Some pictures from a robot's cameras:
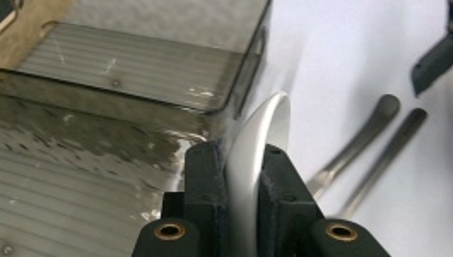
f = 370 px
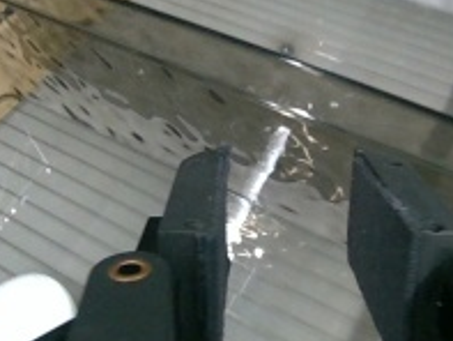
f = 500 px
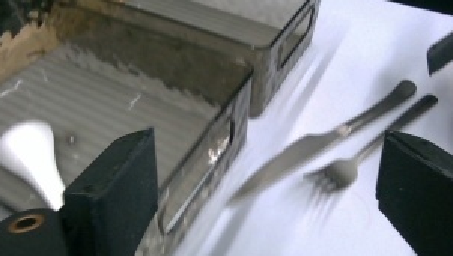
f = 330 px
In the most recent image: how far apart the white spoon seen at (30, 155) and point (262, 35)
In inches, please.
10.3
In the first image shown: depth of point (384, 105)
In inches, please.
12.6
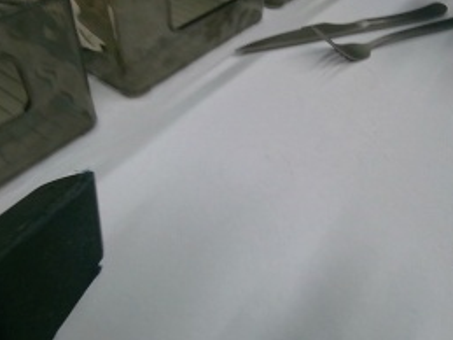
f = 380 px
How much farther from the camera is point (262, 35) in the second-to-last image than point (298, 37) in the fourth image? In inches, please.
3.2
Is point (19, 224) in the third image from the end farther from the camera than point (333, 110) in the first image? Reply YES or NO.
NO
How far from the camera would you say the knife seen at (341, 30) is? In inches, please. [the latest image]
12.1
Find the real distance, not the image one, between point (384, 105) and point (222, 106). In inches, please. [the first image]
6.5
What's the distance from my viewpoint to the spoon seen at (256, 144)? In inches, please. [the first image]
4.0
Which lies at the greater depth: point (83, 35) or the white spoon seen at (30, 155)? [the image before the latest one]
point (83, 35)
